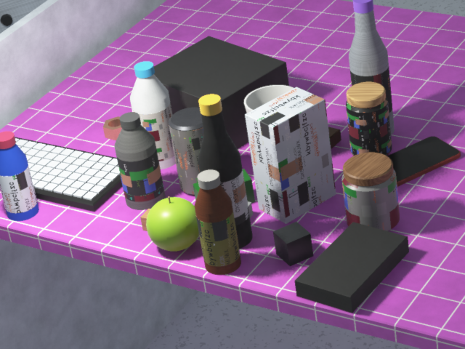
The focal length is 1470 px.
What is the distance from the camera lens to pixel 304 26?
2.67m

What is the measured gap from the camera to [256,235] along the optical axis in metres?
2.12

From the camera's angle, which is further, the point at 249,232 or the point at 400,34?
the point at 400,34

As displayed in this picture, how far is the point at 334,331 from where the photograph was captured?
3015 millimetres

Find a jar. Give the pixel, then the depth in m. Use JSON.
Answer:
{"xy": [370, 191], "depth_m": 2.033}

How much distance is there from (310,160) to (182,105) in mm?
301

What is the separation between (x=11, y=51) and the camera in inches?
99.23

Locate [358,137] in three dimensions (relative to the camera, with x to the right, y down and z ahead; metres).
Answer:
(0.191, -0.057, 2.226)

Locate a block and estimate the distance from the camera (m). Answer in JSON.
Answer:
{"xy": [293, 243], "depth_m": 2.028}

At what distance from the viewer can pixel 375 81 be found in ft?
7.36

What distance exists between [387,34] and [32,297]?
0.81 meters

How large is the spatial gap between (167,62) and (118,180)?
0.24 m

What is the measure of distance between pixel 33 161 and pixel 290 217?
46.7cm

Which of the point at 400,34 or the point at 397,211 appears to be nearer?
the point at 397,211

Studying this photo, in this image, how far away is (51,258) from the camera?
2.72m

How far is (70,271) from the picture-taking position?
9.120 feet

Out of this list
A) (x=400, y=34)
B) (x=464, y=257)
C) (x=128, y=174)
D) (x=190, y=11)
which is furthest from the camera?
(x=190, y=11)

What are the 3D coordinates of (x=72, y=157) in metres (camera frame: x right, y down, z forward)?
(-0.257, -0.027, 2.347)

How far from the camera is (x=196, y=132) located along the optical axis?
2.17m
